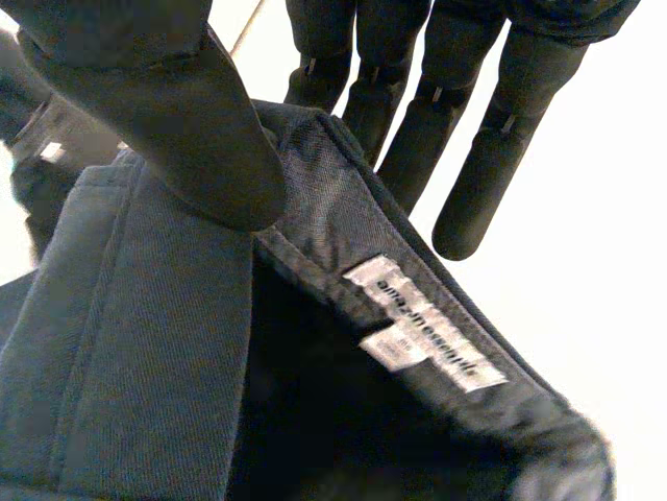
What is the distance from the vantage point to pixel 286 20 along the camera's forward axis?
84.3 cm

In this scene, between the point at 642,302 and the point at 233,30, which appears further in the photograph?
the point at 233,30

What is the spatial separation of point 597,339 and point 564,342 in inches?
1.70

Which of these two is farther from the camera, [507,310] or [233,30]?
[233,30]

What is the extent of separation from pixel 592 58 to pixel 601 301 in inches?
14.02

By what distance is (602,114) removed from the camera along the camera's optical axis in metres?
0.593

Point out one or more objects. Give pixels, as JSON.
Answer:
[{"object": "waistband", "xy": [344, 209]}, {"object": "label", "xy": [427, 324]}]

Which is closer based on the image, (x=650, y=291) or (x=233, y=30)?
(x=650, y=291)

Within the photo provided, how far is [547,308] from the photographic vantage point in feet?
2.022

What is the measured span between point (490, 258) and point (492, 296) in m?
0.061

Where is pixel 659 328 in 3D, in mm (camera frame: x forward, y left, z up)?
(556, -450, -111)

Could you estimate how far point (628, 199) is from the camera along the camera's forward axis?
0.576 meters

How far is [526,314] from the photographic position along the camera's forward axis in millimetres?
629

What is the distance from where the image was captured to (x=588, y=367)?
591mm

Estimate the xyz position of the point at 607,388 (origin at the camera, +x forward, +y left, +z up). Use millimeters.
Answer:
(580, -395, -202)

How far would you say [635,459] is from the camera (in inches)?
22.17

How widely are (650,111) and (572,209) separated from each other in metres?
0.164

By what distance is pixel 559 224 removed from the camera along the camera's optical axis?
61.4 centimetres
